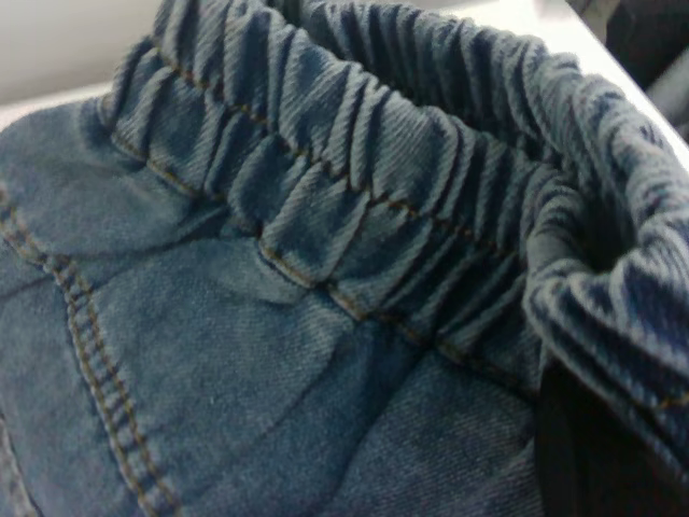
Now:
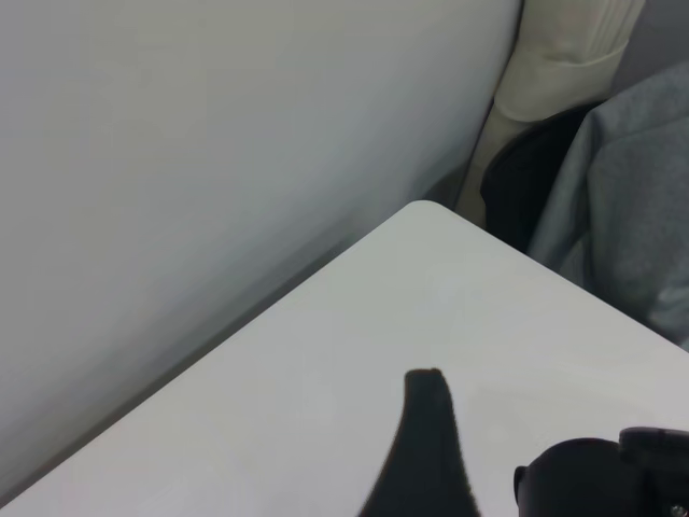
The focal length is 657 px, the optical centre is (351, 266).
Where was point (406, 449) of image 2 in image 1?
on the gripper
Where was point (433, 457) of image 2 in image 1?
on the gripper
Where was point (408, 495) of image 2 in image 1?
on the gripper
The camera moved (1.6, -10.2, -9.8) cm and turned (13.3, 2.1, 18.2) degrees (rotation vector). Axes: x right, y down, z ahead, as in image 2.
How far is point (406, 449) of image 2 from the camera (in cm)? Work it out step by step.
In image 1: it moves with the camera, so can't triangulate
Estimated depth ≈ 9.6 cm
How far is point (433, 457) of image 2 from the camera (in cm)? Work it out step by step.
In image 1: it moves with the camera, so can't triangulate
Estimated depth ≈ 9.4 cm
